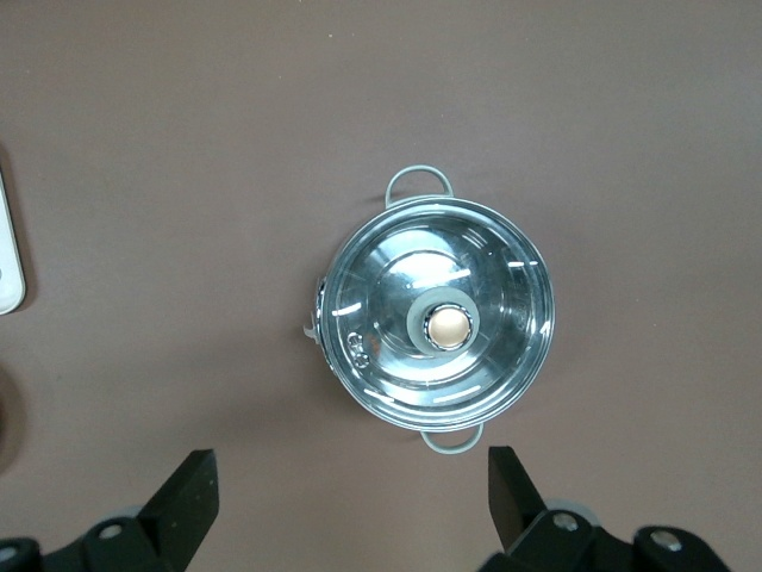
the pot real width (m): 0.246
